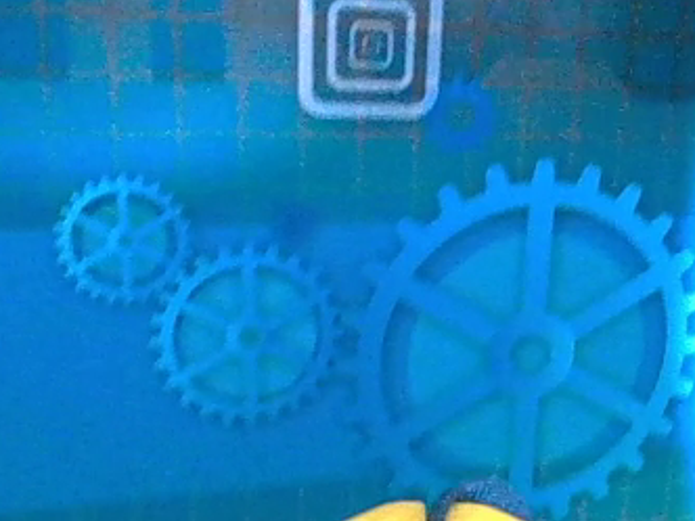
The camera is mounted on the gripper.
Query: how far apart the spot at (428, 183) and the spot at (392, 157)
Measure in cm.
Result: About 3.0 cm, straight-line.
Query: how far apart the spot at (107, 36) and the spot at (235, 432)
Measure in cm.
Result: About 26.9 cm, straight-line.
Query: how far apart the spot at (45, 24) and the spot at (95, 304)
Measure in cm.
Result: About 17.1 cm, straight-line.
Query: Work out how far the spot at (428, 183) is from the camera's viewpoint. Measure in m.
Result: I'd estimate 0.545 m.
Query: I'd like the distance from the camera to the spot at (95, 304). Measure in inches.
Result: The spot at (95, 304) sits about 20.8 in away.
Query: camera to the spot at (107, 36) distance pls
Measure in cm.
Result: The spot at (107, 36) sits about 48.8 cm away.
